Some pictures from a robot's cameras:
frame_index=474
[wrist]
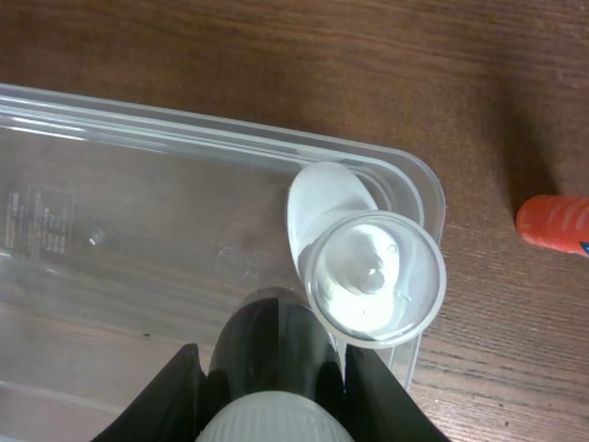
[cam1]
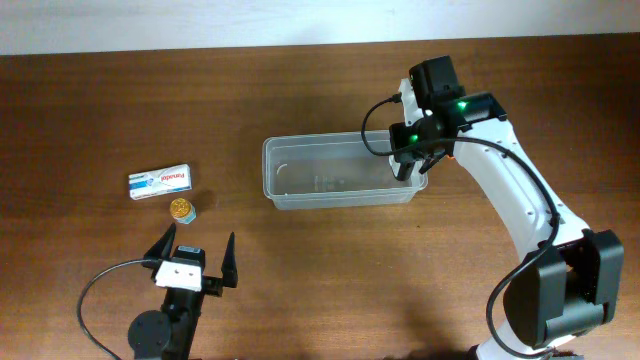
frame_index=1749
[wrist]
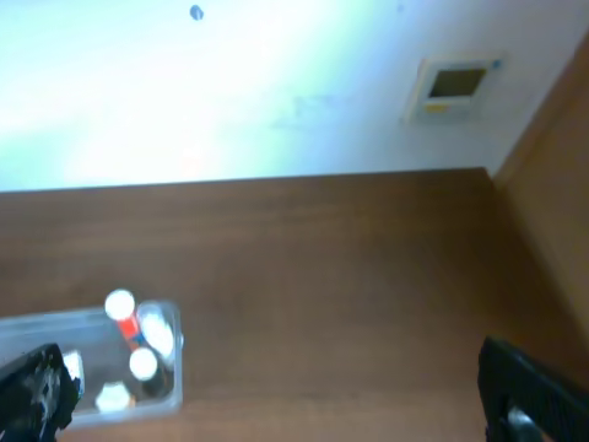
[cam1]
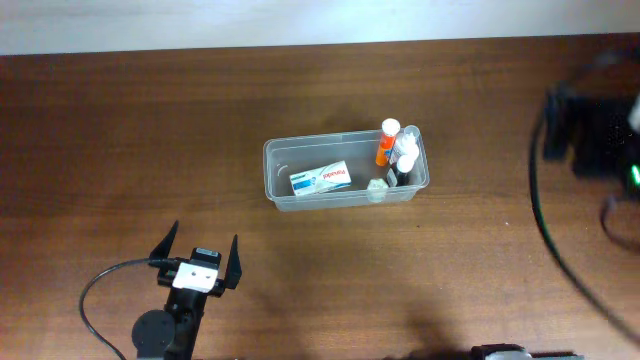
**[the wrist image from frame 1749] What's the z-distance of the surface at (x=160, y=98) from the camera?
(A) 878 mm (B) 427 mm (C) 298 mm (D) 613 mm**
D

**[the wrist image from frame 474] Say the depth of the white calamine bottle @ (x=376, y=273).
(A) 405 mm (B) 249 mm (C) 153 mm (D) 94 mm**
C

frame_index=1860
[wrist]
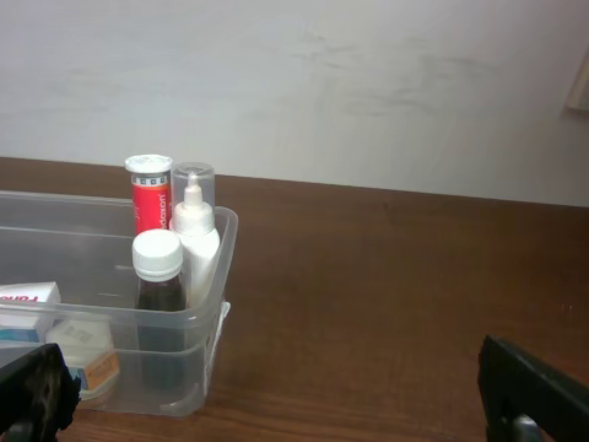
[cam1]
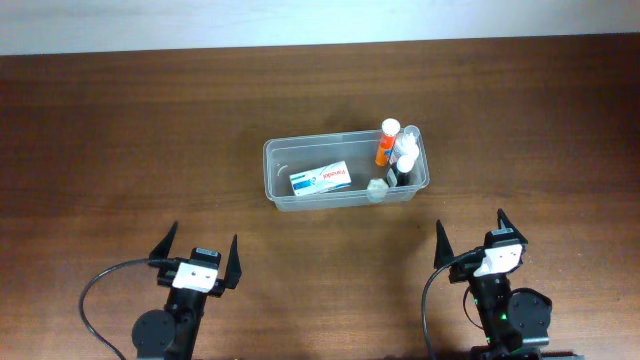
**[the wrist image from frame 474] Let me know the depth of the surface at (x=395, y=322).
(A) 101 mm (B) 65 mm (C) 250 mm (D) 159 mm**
D

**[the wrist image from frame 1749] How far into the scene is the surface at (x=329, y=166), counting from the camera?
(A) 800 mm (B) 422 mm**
A

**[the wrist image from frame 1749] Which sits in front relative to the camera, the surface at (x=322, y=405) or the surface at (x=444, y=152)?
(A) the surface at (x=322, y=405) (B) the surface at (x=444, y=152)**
A

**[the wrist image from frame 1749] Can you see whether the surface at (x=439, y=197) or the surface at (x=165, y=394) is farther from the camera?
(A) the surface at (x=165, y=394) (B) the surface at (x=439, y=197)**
B

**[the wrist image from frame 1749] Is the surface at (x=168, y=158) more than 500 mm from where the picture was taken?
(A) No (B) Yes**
B

